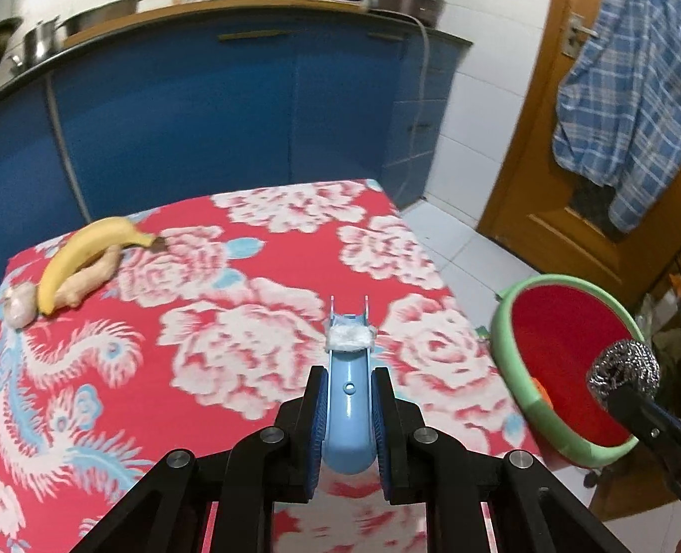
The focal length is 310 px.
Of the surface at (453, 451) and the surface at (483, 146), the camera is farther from the surface at (483, 146).
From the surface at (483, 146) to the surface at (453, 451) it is 127.8 centimetres.
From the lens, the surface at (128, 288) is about 24.4 centimetres away.
